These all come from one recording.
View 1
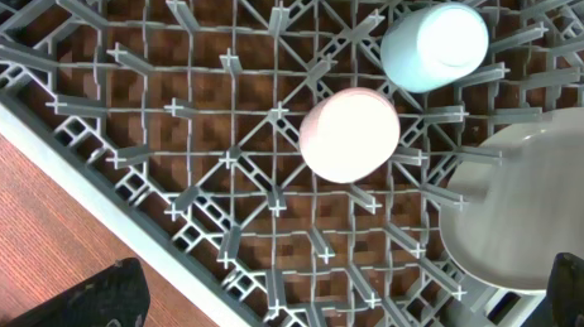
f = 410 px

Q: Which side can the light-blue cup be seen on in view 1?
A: Right.
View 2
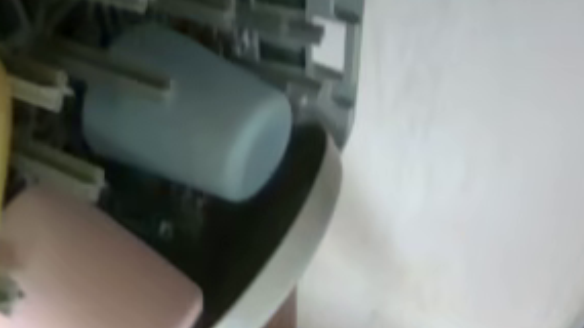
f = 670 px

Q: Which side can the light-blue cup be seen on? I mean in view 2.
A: Left.
